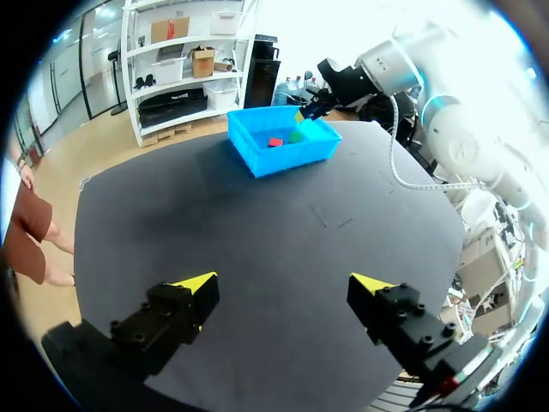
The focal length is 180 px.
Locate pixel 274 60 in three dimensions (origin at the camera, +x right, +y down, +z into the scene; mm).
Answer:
(-84, -1604, 1446)

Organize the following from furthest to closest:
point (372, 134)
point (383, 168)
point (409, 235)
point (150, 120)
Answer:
point (150, 120)
point (372, 134)
point (383, 168)
point (409, 235)

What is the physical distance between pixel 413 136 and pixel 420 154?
0.678 ft

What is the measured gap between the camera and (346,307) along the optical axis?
243 mm

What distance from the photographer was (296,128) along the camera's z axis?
0.494 meters

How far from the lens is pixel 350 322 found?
230 millimetres

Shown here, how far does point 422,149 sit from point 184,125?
2.387 metres

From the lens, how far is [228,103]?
61.10 inches

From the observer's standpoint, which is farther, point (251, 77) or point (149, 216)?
point (251, 77)

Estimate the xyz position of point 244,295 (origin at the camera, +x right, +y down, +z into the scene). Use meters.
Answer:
(-0.054, 0.119, 0.228)

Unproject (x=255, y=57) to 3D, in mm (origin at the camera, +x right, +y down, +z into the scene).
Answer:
(-289, -1596, 1380)

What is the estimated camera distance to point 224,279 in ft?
0.768

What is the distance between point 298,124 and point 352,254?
0.389 m

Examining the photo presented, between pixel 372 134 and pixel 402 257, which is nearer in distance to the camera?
pixel 402 257

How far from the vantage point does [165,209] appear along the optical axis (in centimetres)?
27.1

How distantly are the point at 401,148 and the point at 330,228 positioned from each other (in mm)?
650

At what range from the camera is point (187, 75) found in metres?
1.114

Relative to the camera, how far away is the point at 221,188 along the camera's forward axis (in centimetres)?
32.2

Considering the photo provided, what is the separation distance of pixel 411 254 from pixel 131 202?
1.980 ft

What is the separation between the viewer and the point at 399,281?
284 millimetres

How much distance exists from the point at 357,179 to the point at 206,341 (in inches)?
17.98

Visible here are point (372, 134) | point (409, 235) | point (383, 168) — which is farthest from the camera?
point (372, 134)

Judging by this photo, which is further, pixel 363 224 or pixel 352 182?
pixel 352 182
